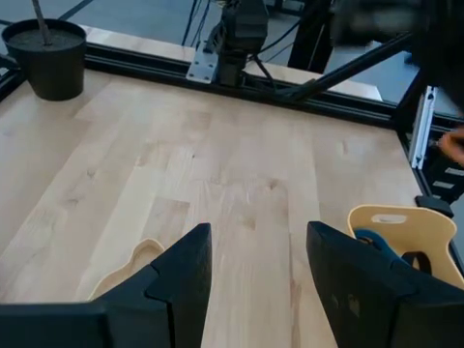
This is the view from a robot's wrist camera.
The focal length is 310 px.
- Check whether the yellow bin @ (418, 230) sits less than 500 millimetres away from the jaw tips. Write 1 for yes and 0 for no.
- 1
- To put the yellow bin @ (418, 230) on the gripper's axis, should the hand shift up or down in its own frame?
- down
